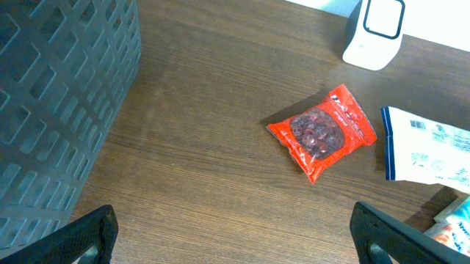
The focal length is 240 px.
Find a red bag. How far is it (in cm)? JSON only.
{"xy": [322, 134], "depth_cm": 38.1}
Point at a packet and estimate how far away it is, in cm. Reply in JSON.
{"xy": [427, 144], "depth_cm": 39.9}
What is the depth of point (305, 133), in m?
0.380
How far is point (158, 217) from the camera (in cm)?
33.0
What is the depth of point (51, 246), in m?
0.063
